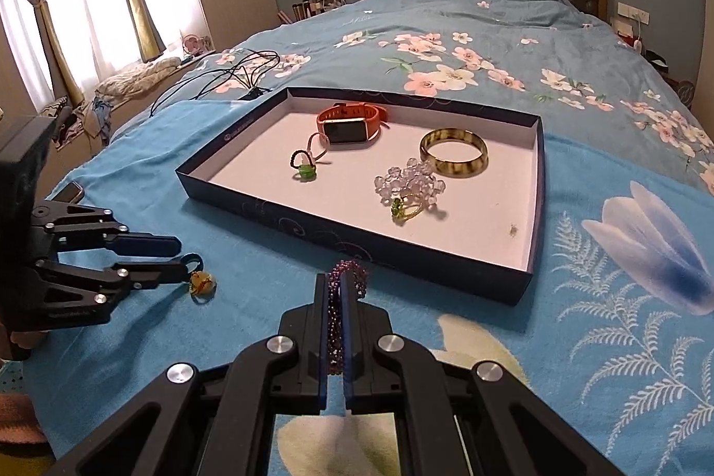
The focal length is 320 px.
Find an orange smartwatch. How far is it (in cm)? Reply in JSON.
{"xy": [345, 123], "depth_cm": 29.7}
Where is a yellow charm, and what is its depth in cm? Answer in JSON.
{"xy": [201, 282], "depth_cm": 20.2}
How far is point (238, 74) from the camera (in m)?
0.922
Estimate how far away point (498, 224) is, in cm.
20.4
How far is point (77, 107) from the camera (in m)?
1.626
